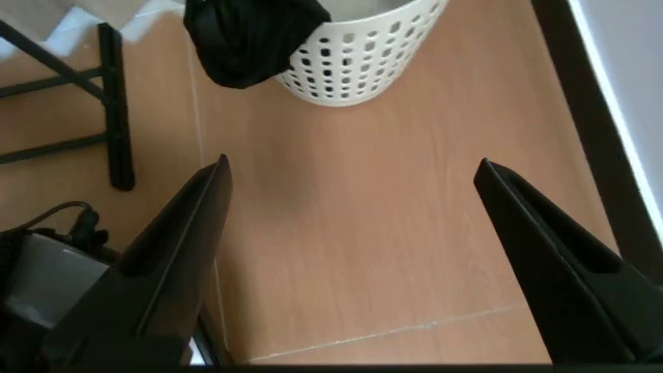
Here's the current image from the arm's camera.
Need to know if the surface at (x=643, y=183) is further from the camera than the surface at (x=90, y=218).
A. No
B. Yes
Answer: B. Yes
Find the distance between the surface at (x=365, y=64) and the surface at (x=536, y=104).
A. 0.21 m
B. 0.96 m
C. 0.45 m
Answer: C. 0.45 m
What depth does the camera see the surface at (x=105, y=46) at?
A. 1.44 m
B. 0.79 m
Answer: B. 0.79 m
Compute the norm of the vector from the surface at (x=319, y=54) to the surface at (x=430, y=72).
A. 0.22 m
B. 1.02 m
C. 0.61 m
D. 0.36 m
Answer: D. 0.36 m
